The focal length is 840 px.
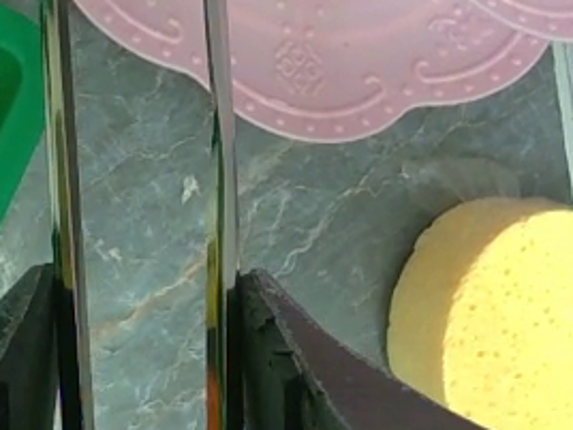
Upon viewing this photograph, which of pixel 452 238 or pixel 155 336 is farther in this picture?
pixel 452 238

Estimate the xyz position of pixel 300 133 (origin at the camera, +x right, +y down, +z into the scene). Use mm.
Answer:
(4, -31, 318)

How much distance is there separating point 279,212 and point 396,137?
0.205 feet

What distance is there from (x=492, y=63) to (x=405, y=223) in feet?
0.25

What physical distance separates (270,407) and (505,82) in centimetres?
27.3

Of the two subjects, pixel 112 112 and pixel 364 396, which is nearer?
pixel 364 396

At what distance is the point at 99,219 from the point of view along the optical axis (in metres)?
0.31

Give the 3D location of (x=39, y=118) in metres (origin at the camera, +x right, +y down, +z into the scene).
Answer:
(-0.071, -0.028, 0.233)

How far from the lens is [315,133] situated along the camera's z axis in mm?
321

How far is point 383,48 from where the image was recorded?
341mm

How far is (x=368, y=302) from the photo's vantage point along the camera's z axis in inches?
14.52

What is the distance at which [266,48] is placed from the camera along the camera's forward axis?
31.9cm

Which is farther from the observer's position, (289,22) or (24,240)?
(289,22)

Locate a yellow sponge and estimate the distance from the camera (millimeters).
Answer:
(520, 315), 355 millimeters

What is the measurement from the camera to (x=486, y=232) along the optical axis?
13.81 inches

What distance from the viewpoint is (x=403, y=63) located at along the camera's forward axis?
0.34 m

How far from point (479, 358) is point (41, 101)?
0.21m

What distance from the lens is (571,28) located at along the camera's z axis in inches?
9.49
